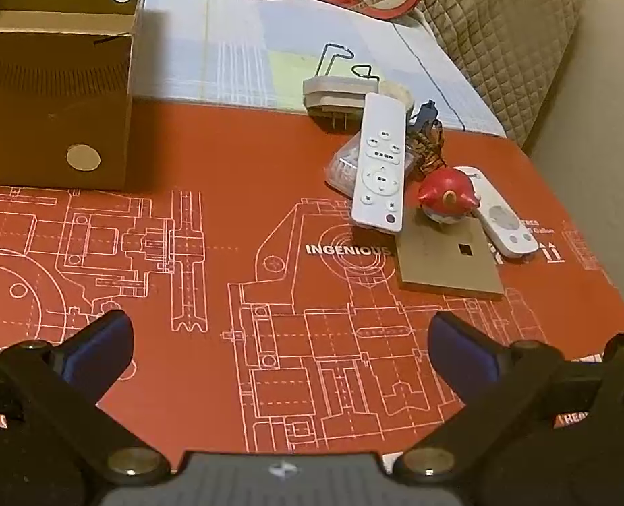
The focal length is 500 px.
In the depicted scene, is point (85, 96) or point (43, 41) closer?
point (43, 41)

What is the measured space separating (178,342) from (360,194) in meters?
0.173

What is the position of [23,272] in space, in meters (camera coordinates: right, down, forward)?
(-0.183, 0.017, 0.285)

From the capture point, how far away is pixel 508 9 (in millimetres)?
854

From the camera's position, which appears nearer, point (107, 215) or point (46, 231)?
point (46, 231)

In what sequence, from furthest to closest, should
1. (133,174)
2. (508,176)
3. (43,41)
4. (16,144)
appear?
(508,176) > (133,174) > (16,144) > (43,41)

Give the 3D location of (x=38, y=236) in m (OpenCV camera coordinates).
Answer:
(-0.186, -0.007, 0.308)

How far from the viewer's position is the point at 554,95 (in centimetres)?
106.7

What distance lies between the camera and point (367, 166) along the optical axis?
1.281ft

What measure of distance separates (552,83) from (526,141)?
16.7cm

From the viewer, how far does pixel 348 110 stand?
0.480m

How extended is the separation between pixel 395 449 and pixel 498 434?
8.81 inches

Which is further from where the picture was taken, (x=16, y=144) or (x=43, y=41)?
(x=16, y=144)

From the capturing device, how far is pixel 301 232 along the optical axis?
0.381 meters

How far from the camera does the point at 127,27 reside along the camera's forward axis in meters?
0.530

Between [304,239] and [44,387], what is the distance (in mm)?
303

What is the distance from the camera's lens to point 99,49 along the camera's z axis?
0.266 metres

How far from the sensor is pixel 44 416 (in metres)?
0.070

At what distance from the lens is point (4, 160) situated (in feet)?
1.011

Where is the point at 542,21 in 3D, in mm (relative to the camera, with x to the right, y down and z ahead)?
(485, -463, 883)

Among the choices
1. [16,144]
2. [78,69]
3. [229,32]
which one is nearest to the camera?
[78,69]

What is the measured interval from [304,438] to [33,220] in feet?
0.763
